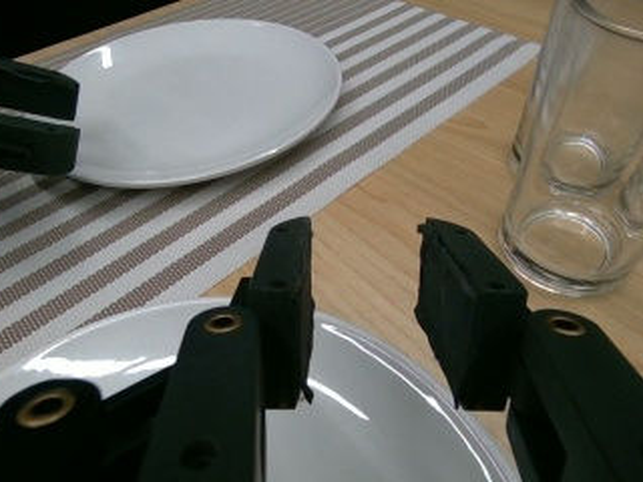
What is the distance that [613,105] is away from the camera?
0.12m

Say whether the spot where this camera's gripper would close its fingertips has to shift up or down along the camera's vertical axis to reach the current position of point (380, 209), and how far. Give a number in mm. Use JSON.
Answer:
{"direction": "up", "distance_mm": 23}

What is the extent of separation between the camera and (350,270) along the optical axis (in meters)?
0.20

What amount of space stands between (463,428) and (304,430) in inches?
2.03

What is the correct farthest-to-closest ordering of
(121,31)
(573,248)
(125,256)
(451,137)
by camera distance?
(121,31)
(451,137)
(125,256)
(573,248)

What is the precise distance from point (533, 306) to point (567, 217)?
0.04 meters

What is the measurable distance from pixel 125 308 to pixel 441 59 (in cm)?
28.0

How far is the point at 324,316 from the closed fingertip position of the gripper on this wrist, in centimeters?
5.1

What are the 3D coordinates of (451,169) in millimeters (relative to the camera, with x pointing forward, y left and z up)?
(244, -73, 40)

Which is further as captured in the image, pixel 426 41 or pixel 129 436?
pixel 426 41

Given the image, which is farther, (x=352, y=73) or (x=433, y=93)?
(x=352, y=73)

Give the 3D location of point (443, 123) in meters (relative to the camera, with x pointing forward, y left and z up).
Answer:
(0.274, -0.077, 0.074)

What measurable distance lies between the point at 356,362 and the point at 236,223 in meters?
0.11

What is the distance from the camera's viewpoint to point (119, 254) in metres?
0.22

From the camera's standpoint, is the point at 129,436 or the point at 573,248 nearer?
the point at 129,436

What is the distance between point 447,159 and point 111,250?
0.19m

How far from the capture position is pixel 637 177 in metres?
0.14

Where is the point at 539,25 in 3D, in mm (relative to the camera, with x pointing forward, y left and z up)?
(362, -184, 183)

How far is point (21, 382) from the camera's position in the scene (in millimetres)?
151

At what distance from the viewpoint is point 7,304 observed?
0.20 metres

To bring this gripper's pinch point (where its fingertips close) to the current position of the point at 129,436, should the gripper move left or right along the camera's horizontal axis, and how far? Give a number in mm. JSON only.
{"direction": "left", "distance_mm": 40}

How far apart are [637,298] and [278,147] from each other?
0.18 m

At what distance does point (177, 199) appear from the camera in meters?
0.24

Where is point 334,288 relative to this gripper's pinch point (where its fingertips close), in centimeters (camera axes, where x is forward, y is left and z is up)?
(8.3, 0.5, -1.5)

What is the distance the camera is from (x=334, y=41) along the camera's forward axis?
36.0 centimetres

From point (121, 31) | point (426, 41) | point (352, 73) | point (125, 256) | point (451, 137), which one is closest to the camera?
point (125, 256)

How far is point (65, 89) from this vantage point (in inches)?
9.01
